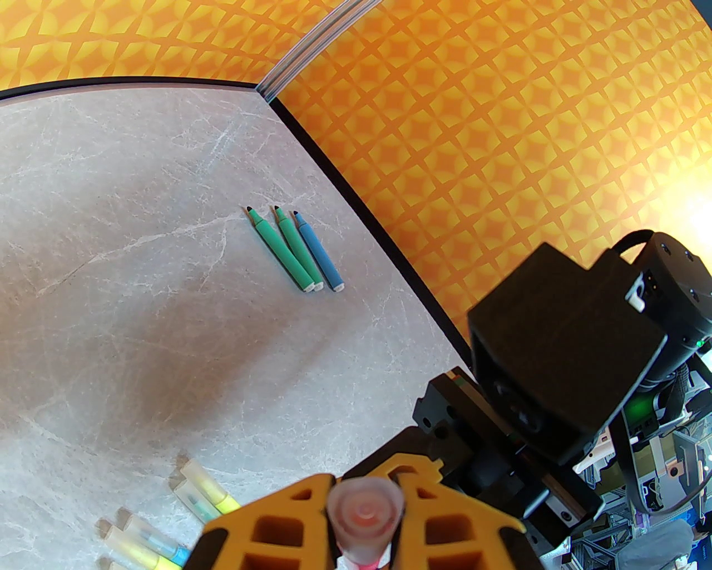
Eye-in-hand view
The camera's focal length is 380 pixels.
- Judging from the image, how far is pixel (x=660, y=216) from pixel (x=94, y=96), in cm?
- ~90.9 cm
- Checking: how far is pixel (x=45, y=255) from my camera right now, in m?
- ~0.205 m
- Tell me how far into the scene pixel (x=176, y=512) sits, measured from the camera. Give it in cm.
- ~20.0 cm
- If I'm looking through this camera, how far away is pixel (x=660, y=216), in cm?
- ~49.8 cm
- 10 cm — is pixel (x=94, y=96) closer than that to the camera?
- No
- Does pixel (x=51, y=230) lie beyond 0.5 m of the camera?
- No
